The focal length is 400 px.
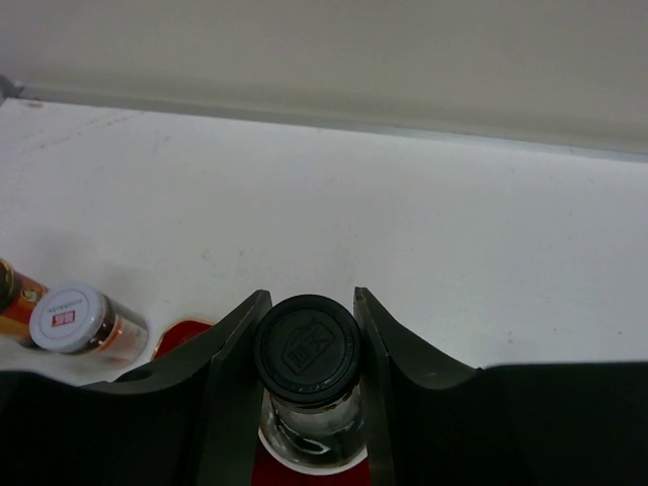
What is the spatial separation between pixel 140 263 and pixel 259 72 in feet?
0.943

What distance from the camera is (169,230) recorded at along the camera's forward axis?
48.5 cm

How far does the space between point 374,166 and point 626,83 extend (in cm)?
28.1

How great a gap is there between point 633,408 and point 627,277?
0.481 m

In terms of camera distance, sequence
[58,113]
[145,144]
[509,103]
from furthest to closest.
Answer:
1. [58,113]
2. [145,144]
3. [509,103]

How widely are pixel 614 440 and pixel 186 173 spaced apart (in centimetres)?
54.6

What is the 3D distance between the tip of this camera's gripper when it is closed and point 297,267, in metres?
0.301

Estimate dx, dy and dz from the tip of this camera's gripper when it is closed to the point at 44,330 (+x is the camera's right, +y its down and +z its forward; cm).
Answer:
(-23.7, 5.3, 18.9)

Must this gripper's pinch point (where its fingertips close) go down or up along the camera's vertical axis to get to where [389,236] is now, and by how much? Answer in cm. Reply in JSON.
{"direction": "up", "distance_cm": 3.1}

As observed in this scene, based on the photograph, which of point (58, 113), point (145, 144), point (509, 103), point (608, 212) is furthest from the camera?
point (58, 113)

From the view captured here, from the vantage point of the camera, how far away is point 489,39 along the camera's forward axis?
408 mm

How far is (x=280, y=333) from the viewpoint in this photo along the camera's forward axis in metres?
0.114

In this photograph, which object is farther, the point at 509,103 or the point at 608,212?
the point at 509,103

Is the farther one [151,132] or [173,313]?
[151,132]

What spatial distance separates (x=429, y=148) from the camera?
1.670ft

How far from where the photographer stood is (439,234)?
1.486ft

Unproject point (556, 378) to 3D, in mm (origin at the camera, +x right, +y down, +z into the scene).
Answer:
(19, 11, 33)

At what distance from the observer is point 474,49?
0.422 m

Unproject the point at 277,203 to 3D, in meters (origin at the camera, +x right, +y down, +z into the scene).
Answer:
(-0.059, -0.053, 0.489)

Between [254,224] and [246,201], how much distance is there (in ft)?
0.115

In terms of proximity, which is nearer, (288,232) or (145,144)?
(288,232)

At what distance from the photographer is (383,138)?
52.3 centimetres

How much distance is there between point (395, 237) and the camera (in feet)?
1.494

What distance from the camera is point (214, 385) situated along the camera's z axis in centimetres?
7.4

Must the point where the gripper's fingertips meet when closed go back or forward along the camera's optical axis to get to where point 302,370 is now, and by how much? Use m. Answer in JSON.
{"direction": "back", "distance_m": 0.041}

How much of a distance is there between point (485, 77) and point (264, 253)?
1.061 ft

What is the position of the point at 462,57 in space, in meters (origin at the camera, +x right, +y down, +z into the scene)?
(0.150, -0.208, 0.434)
